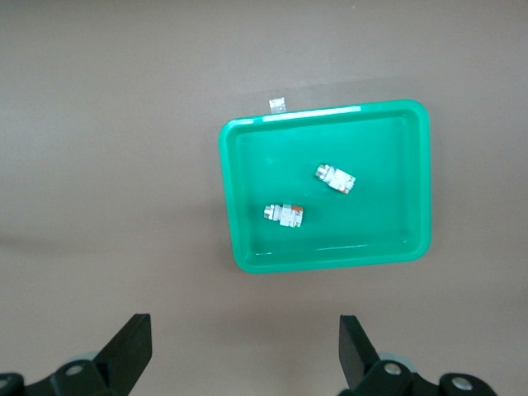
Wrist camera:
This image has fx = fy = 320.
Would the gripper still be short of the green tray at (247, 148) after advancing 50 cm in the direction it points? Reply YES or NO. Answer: NO
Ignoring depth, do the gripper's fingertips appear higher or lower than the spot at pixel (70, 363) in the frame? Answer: higher
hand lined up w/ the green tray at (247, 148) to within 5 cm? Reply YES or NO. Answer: NO
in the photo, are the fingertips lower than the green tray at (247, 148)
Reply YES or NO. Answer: YES
